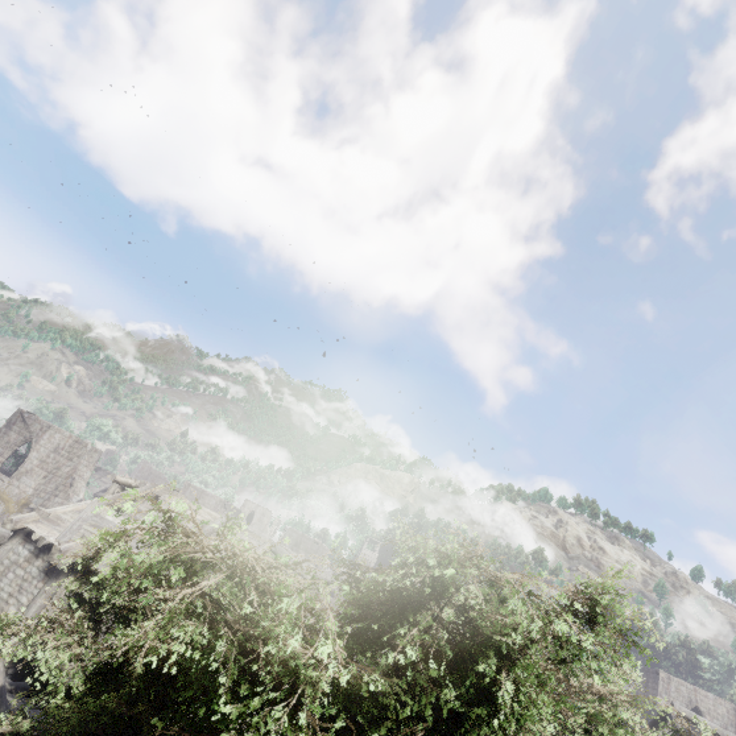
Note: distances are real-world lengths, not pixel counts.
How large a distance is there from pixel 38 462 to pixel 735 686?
96655 millimetres

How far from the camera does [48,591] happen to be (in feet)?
47.5

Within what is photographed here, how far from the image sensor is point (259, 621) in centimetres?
603

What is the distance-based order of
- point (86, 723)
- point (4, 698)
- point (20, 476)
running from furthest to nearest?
point (20, 476) → point (4, 698) → point (86, 723)

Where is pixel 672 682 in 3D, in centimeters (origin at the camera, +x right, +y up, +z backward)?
(2754, -2839, -4022)

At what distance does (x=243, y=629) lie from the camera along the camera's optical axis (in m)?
3.81

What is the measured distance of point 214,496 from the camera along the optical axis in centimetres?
5231

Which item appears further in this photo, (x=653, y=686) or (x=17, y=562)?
(x=653, y=686)

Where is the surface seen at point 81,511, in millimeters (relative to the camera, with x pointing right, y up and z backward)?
(-11712, -5761, -17336)

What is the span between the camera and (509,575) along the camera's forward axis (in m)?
4.22

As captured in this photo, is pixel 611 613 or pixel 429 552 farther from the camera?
pixel 611 613

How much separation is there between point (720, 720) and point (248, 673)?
54495 mm

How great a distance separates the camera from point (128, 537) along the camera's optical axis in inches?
357

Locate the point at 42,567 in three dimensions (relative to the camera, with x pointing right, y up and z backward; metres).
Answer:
(-11.46, -6.97, -15.05)

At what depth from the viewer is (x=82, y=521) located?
54.0 ft

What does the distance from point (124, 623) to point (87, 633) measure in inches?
28.8

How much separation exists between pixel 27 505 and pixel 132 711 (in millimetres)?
30440

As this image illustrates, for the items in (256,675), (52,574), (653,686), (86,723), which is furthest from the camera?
(653,686)

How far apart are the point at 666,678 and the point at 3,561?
171ft

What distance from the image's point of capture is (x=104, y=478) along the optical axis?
55271 millimetres

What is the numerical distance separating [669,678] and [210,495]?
164ft

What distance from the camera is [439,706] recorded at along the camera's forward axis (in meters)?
5.56

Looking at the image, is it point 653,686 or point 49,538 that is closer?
point 49,538
